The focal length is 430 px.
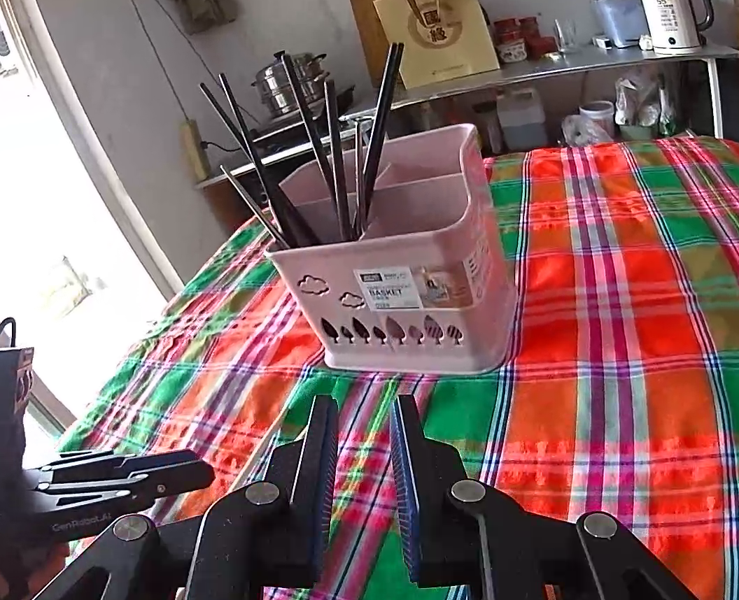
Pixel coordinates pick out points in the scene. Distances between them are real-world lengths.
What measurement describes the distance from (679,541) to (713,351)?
0.412 ft

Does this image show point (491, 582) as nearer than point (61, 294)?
Yes

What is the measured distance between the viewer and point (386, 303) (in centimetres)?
27.9

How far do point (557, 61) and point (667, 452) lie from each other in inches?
47.71

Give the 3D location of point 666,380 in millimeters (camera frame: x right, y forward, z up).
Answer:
(177, 208, -47)

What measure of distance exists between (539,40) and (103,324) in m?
3.065

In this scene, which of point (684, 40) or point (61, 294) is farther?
point (61, 294)

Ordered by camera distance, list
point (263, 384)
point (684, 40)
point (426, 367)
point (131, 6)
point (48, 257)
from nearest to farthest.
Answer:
point (426, 367), point (263, 384), point (684, 40), point (131, 6), point (48, 257)

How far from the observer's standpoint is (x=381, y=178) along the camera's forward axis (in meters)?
0.305

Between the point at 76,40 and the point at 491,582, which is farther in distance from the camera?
the point at 76,40

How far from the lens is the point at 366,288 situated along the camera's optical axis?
0.276 metres

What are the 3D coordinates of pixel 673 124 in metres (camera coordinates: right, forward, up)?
(1.033, 1.100, 0.592)

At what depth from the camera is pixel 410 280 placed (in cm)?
25.8

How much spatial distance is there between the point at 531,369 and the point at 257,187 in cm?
150.4

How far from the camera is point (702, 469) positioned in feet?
0.519

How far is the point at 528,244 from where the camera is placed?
1.249 feet

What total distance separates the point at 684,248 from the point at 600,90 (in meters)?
1.305

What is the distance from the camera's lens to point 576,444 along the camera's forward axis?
0.682 ft

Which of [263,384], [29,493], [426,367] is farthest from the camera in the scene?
[263,384]

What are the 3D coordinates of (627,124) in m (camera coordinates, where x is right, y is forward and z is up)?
(0.866, 1.167, 0.588)

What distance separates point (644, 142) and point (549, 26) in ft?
3.511

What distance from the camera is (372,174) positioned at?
0.878ft

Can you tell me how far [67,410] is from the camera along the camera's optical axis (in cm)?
107.8
